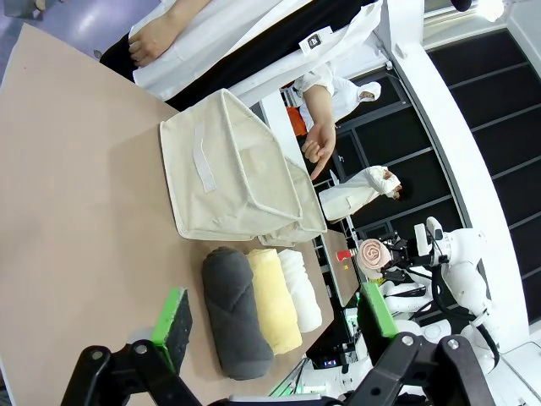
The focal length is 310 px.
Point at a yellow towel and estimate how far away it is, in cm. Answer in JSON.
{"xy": [276, 315], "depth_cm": 56.8}
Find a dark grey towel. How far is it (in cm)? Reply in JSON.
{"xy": [245, 354], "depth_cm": 41.2}
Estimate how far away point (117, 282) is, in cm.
32.1
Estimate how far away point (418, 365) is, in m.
0.093
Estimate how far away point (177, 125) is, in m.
0.495
